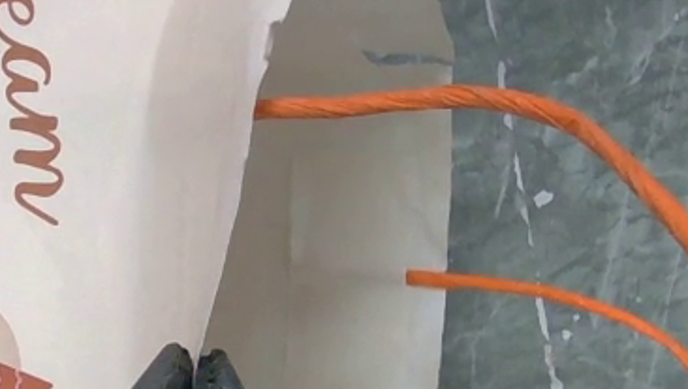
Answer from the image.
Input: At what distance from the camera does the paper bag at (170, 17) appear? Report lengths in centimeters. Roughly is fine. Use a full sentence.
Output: The paper bag at (170, 17) is at a depth of 18 centimeters.
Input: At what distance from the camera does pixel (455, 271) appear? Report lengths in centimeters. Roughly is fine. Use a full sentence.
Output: Pixel (455, 271) is at a depth of 36 centimeters.
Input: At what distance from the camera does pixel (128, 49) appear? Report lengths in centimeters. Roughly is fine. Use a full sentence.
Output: Pixel (128, 49) is at a depth of 18 centimeters.
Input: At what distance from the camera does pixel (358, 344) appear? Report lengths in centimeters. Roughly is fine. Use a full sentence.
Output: Pixel (358, 344) is at a depth of 29 centimeters.
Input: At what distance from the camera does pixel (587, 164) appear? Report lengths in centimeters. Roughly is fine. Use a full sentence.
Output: Pixel (587, 164) is at a depth of 38 centimeters.
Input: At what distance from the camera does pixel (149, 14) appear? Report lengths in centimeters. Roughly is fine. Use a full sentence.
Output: Pixel (149, 14) is at a depth of 18 centimeters.
